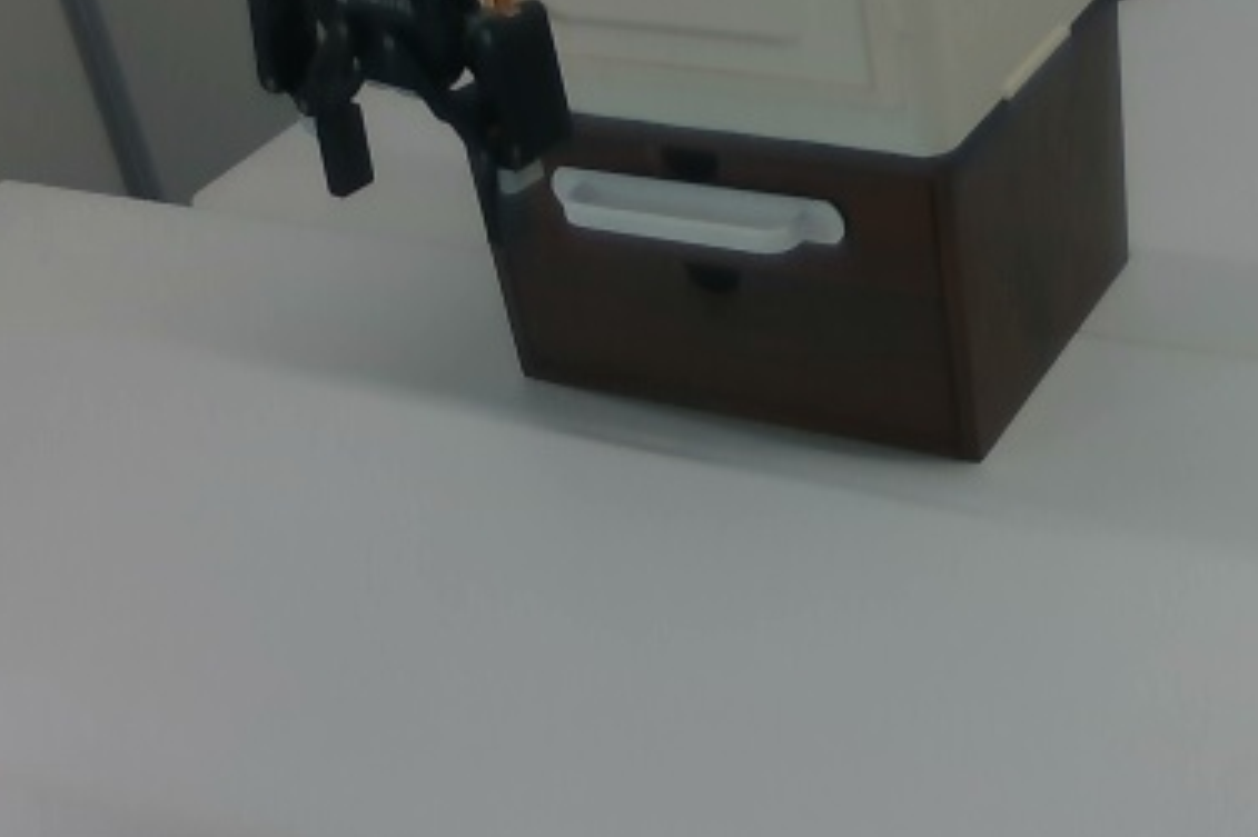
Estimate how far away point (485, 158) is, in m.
0.809
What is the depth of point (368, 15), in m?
0.809
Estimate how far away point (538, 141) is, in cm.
79.9
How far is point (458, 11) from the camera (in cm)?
79.4
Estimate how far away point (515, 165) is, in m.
0.815
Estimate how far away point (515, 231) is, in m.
0.830
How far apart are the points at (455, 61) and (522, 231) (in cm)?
7.4
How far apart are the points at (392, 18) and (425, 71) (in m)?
0.026
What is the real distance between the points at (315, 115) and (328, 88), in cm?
2.4
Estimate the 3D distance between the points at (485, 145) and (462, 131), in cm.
1.2
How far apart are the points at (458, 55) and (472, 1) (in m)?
0.025
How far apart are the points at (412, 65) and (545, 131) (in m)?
0.058
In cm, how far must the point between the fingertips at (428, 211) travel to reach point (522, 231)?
5.5
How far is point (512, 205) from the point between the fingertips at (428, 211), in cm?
6.0
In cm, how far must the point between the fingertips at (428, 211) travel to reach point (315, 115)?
6.2
